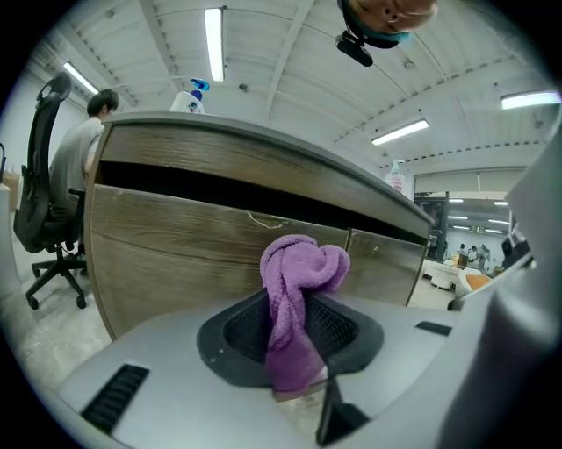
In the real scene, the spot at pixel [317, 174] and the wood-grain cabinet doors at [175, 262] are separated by 20 centimetres, point to point.
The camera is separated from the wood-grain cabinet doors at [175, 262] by 12 centimetres.
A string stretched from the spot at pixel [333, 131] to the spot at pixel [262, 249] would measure 348 centimetres.
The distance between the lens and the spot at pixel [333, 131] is 261 centimetres.
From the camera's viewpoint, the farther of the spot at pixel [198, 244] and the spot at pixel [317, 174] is the spot at pixel [317, 174].
